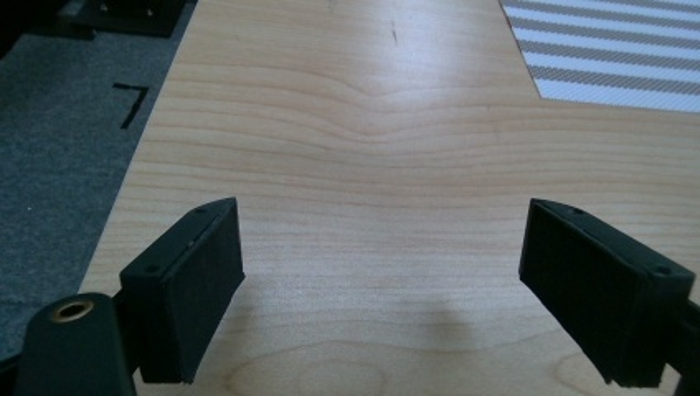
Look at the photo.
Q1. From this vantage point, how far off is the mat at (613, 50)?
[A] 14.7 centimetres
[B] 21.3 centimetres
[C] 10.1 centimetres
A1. [B]

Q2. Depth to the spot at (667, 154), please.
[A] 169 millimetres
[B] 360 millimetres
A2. [A]

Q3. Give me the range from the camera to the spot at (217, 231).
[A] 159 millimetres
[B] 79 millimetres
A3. [B]

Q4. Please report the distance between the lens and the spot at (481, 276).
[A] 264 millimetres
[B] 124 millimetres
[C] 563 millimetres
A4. [B]

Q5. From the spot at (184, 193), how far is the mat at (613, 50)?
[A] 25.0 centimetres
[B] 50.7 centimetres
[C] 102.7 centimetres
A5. [A]

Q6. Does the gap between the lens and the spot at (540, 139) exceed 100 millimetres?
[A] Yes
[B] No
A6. [A]

